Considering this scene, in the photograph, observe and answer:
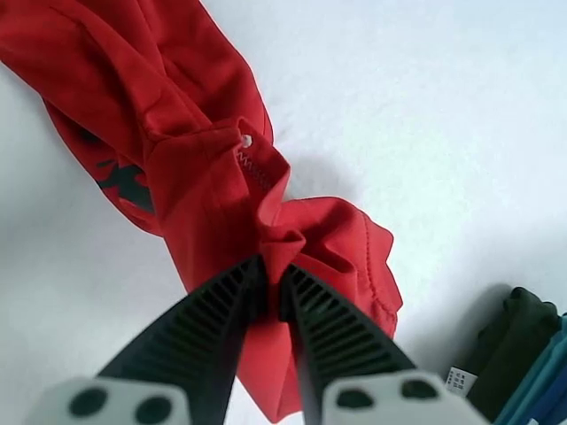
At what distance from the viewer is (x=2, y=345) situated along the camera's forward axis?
204 mm

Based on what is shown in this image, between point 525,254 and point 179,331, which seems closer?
point 179,331

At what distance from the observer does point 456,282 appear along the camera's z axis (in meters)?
0.267

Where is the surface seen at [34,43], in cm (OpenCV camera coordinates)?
(-12.2, -8.0, 18.8)

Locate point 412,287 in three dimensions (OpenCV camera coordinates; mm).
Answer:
(78, 48, 259)

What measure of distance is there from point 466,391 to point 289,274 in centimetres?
18.5

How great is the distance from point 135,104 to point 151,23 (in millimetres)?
51

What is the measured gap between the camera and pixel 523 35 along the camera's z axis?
277 mm

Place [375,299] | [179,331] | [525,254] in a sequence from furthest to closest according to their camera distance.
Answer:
1. [525,254]
2. [375,299]
3. [179,331]

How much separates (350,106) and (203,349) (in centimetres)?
19.2

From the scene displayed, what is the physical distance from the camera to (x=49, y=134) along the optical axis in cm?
20.9

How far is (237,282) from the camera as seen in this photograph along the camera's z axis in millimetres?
124

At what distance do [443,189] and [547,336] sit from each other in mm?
110

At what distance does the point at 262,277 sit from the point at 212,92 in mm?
121

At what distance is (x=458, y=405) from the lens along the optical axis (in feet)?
0.234

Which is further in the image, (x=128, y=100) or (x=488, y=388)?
(x=488, y=388)

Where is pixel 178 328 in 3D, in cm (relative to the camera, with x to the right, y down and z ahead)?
(-2.8, 2.8, 9.7)

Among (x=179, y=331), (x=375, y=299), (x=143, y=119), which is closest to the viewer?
(x=179, y=331)

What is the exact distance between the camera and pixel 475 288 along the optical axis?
27.0 cm

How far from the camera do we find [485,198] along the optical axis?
271 millimetres

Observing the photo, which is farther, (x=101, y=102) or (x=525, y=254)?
(x=525, y=254)

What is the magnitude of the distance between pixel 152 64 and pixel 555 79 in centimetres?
27.0

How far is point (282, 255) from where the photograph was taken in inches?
5.29
